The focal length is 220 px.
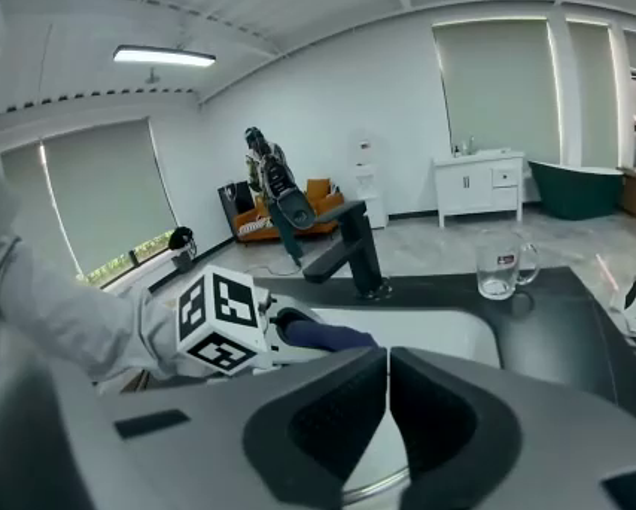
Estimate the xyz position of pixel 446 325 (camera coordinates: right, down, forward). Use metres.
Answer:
(0.205, 0.123, 0.323)

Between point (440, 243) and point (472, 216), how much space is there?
30.41 inches

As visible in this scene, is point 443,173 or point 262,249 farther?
point 262,249

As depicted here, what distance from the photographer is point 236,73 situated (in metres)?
2.922

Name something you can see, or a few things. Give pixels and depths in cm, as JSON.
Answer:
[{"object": "white cabinet", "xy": [483, 190], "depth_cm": 184.1}]

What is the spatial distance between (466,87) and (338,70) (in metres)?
1.605

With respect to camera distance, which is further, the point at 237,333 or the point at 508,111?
the point at 508,111

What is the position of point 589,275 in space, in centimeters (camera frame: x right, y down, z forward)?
(181.7, 19.1, 82.6)

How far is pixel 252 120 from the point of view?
321.3 cm

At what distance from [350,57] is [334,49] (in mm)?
259

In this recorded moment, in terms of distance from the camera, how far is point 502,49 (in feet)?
4.487

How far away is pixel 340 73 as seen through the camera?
236.2 centimetres

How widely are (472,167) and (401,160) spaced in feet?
3.046

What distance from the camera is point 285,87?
276.6cm

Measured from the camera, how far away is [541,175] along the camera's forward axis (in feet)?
4.816

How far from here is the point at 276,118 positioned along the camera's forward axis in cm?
302.5

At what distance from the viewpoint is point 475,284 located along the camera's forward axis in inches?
12.59

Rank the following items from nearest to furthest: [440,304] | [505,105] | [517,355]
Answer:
[517,355]
[440,304]
[505,105]
